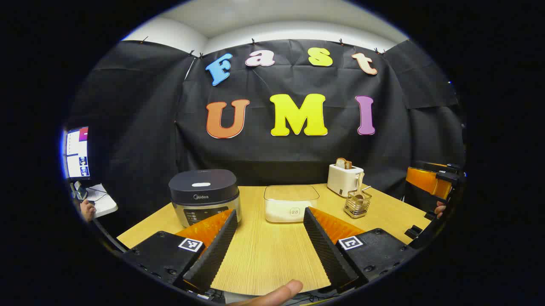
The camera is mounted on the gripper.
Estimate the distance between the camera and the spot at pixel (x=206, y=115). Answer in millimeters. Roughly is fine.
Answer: 816
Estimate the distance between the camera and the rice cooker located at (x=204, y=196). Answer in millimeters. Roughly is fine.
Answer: 273
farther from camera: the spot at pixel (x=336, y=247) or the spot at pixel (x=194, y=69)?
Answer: spot at pixel (x=194, y=69)
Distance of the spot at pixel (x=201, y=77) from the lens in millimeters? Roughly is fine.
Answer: 830
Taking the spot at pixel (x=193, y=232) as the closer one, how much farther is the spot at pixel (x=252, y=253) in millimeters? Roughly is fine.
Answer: 156
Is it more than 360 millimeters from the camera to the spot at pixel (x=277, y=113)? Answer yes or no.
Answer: Yes.
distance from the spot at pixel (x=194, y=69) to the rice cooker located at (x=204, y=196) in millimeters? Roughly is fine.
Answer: 1231
